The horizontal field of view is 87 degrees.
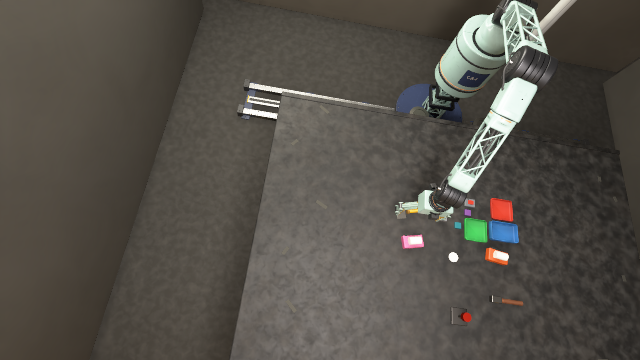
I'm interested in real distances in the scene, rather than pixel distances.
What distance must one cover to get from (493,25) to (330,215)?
3.862ft

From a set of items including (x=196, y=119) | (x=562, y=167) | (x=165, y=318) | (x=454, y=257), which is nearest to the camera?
(x=454, y=257)

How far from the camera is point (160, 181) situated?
2.288m

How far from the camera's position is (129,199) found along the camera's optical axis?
2064 mm

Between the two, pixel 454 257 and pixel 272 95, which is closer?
pixel 454 257

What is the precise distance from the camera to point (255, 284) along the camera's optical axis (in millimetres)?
1402

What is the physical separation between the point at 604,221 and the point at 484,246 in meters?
0.674

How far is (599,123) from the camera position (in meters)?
2.871

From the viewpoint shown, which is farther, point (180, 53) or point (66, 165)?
point (180, 53)

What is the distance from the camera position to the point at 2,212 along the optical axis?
118.1cm

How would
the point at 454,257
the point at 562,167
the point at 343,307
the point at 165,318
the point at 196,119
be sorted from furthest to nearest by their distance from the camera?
the point at 196,119
the point at 165,318
the point at 562,167
the point at 454,257
the point at 343,307

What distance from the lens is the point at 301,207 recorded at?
153.3 cm

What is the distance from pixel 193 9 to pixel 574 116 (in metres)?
3.252

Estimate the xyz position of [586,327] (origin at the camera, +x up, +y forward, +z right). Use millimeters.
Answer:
(-657, 1495, 1187)

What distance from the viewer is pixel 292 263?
144.7 centimetres

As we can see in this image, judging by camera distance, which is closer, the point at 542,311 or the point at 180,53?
the point at 542,311

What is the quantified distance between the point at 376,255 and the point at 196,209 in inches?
52.18

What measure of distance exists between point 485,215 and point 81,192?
76.22 inches

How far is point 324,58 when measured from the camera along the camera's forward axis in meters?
2.779

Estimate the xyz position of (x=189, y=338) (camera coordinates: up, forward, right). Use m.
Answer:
(-0.942, 1.996, -0.776)

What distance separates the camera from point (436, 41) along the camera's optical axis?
117.09 inches

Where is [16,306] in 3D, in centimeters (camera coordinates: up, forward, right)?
(-49.4, 131.1, -118.6)

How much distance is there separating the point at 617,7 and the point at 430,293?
8.773ft
